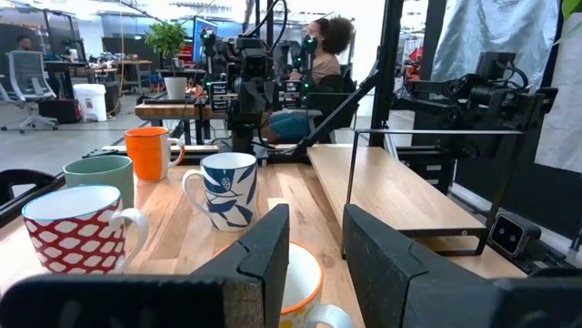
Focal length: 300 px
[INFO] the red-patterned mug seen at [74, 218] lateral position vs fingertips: 21.6 cm to the left
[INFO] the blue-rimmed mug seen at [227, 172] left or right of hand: Left
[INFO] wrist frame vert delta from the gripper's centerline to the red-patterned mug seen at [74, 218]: 8.3 cm down
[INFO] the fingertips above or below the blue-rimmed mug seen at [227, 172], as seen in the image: Below
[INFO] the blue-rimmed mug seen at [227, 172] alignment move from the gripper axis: 10.3 cm to the left, 9.3 cm down
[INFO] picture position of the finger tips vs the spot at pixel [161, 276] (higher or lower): Higher
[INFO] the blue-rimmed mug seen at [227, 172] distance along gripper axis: 28.9 cm
